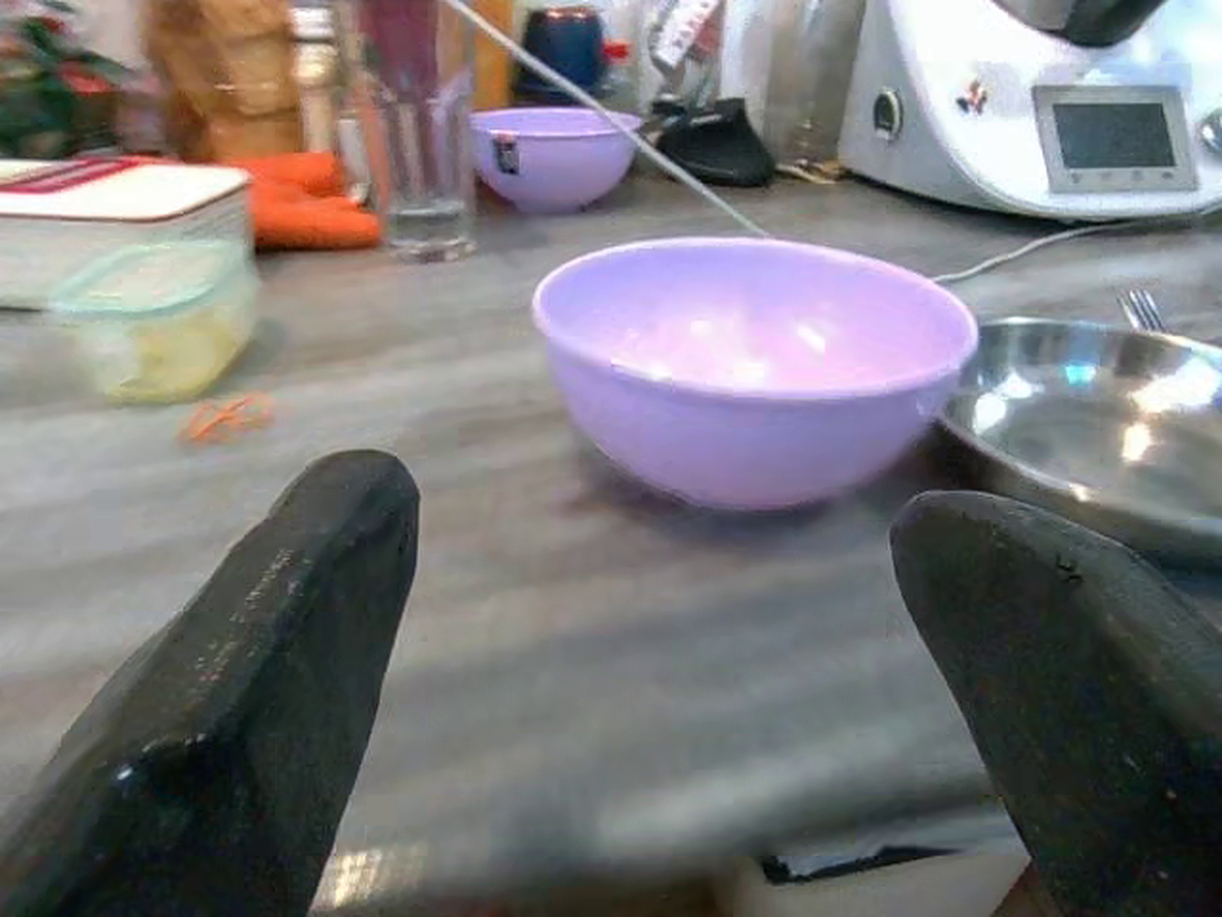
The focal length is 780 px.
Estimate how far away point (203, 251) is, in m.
0.355
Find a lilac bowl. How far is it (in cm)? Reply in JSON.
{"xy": [757, 363], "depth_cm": 30.7}
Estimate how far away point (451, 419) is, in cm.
31.3
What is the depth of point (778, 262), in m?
0.311
